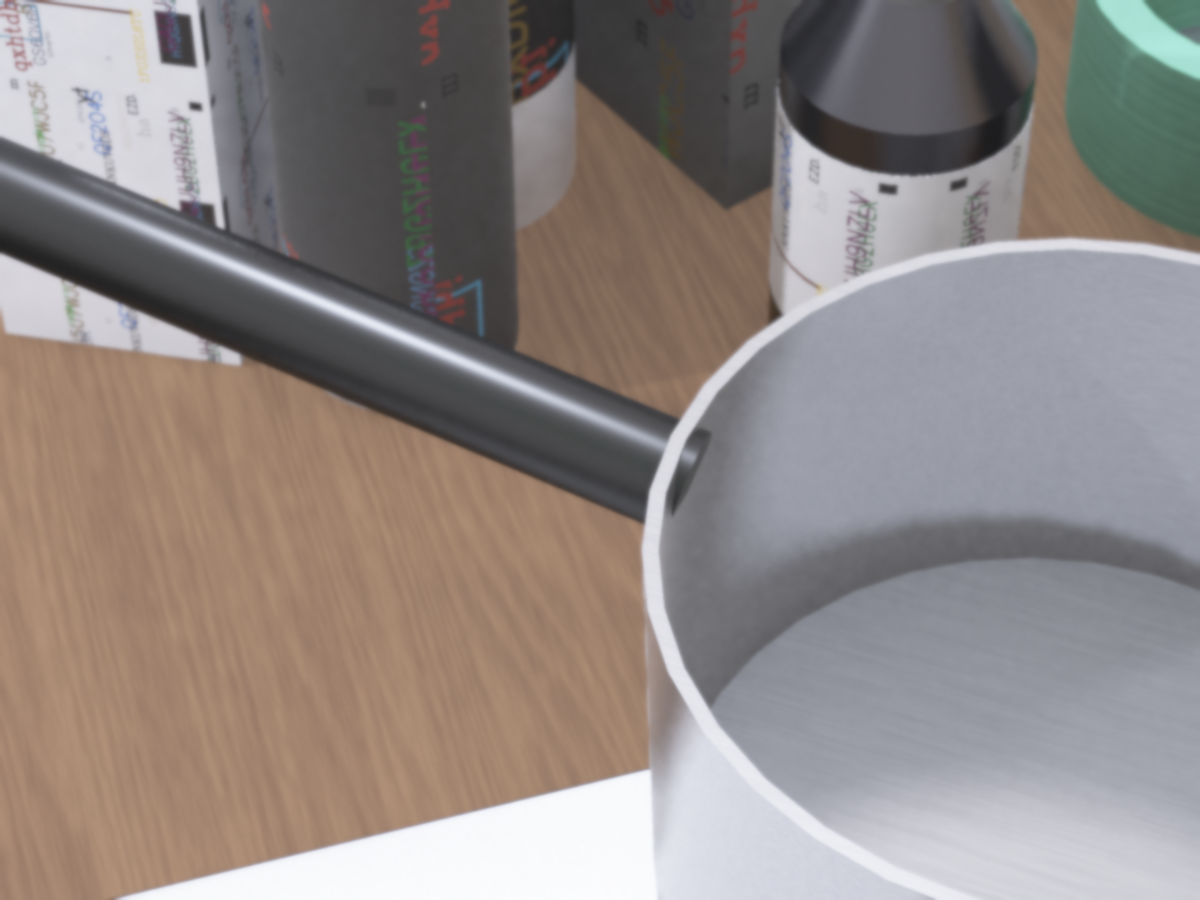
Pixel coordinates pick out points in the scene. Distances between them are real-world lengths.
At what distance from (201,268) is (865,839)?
178mm

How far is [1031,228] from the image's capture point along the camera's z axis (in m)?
0.809

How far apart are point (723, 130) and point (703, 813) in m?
0.242

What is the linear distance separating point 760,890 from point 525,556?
160 millimetres

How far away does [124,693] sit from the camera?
2.332 feet

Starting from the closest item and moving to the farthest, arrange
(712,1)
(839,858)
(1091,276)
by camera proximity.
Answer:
(839,858) < (1091,276) < (712,1)

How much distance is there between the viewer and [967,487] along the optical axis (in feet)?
2.338

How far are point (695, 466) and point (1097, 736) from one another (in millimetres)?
120

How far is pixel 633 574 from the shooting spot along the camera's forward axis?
73.3 cm

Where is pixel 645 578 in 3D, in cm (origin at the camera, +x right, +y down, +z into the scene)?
(0.8, 2.3, 60.7)

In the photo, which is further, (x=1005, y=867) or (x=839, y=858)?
(x=1005, y=867)

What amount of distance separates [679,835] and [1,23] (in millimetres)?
236

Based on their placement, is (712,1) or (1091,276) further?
(712,1)

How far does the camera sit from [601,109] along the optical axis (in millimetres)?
840

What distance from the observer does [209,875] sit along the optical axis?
0.679 meters

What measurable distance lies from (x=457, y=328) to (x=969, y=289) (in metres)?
0.107

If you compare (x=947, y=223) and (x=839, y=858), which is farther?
(x=947, y=223)

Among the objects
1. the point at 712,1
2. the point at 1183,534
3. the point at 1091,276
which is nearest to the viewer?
the point at 1091,276

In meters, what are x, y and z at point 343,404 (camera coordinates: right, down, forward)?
(-0.059, -0.011, 0.769)

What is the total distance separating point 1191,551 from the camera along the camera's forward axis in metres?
0.717

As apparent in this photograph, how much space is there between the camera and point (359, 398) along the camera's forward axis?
641 millimetres

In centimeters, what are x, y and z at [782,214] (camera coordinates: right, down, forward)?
(4.1, -5.3, 74.8)

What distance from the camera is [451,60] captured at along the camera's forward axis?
69.1 centimetres
